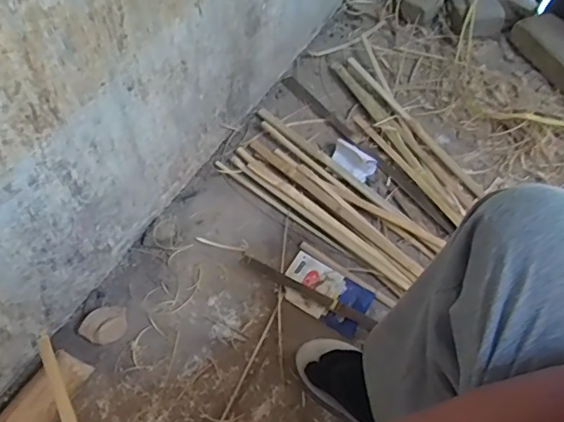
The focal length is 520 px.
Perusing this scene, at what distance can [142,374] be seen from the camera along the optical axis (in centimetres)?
80.1

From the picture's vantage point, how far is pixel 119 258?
2.909ft

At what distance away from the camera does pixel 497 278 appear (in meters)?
0.418

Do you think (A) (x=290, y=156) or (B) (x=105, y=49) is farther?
(A) (x=290, y=156)

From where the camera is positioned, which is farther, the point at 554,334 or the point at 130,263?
the point at 130,263

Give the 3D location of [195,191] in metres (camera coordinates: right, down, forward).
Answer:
(-0.161, -0.036, 0.978)

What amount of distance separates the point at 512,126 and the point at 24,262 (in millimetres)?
908

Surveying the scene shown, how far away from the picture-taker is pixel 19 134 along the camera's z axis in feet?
1.913

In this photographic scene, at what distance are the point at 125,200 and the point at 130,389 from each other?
0.946 ft

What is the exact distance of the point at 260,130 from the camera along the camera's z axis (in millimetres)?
1061

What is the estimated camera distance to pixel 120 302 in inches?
33.77

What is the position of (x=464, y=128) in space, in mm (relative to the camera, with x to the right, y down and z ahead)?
(367, -165, 1052)

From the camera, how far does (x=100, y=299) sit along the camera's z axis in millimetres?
862

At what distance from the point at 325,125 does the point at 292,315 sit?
1.344ft

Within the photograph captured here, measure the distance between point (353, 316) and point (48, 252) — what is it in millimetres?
466

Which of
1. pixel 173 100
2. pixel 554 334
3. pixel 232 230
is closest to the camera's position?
pixel 554 334

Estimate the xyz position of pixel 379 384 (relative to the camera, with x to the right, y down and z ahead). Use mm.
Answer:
(131, 233, 705)

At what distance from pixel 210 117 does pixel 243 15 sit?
0.187 meters

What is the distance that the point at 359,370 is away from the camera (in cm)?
75.5

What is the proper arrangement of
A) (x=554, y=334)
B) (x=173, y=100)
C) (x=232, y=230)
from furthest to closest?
(x=232, y=230) → (x=173, y=100) → (x=554, y=334)

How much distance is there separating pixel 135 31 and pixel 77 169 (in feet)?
0.641

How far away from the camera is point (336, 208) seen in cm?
93.1

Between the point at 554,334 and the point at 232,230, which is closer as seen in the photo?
the point at 554,334
